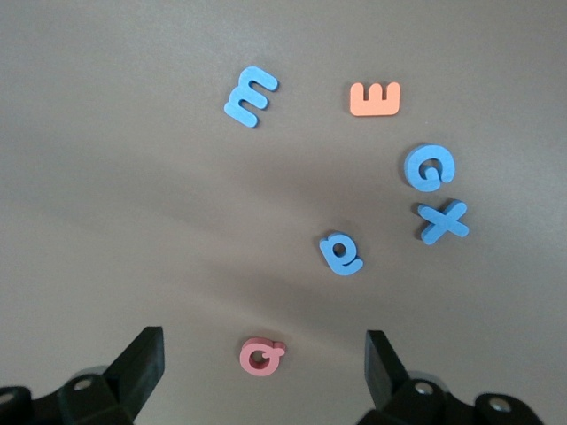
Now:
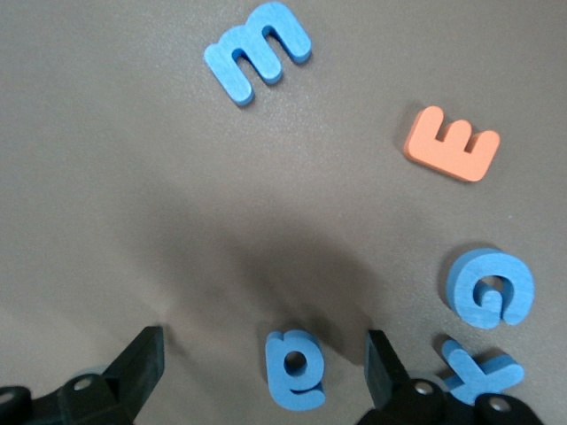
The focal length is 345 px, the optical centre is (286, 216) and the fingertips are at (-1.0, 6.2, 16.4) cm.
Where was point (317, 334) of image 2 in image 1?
[345, 230]
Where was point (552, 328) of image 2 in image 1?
[471, 174]
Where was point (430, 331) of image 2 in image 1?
[407, 204]
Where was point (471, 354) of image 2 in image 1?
[436, 207]
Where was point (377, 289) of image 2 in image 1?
[369, 192]
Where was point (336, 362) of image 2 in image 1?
[362, 242]
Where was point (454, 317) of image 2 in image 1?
[416, 191]
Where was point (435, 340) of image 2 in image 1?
[412, 208]
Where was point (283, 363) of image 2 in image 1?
[333, 252]
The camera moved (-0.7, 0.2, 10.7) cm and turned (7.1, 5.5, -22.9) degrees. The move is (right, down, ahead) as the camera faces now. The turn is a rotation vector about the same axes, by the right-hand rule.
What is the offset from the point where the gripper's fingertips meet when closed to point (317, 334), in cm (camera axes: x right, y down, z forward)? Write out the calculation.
Same point in image 1: (345, 230)
Lens distortion: small
Corrected for the turn = (345, 230) rotated by (-7.1, -5.5, 22.9) degrees = (294, 287)
Parallax in y = 287 − 334 = -47 px
Pixels from centre = 287 − 216 = 71 px
Depth = (focal length × move down − pixels from centre × move ahead) ÷ parallax = (345 × 0.2 − 71 × 10.7) ÷ (-47) = (69 − 759.7) ÷ (-47) = -690.7 ÷ (-47) = 14.7 cm
Right of the camera = (x − centre x) × depth ÷ focal length = (317 − 286) × 14.7 ÷ 345 = 1.3 cm
Down from the camera = (y − centre y) × depth ÷ focal length = (334 − 216) × 14.7 ÷ 345 = 5.0 cm
Offset = (right, down, depth) − fingertips = (1.3, 5.0, 14.7) − (-1.0, 6.2, 16.4) = (2.3, -1.2, -1.7) cm
Would the fingertips close on that exact spot? maybe
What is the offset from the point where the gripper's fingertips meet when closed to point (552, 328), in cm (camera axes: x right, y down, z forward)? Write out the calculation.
Same point in image 1: (471, 174)
Lens distortion: small
Corrected for the turn = (471, 174) rotated by (-7.1, -5.5, 22.9) degrees = (425, 283)
Parallax in x = 425 − 552 = -127 px
Pixels from centre = 425 − 286 = 139 px
Depth = (focal length × move right − pixels from centre × move ahead) ÷ parallax = (345 × (-0.7) − 139 × 10.7) ÷ (-127) = (-241.5 − 1487.3) ÷ (-127) = -1728.8 ÷ (-127) = 13.6 cm
Right of the camera = (x − centre x) × depth ÷ focal length = (552 − 286) × 13.6 ÷ 345 = 10.5 cm
Down from the camera = (y − centre y) × depth ÷ focal length = (328 − 216) × 13.6 ÷ 345 = 4.4 cm
Offset = (right, down, depth) − fingertips = (10.5, 4.4, 13.6) − (-1.0, 6.2, 16.4) = (11.5, -1.8, -2.8) cm
Would the fingertips close on that exact spot? no
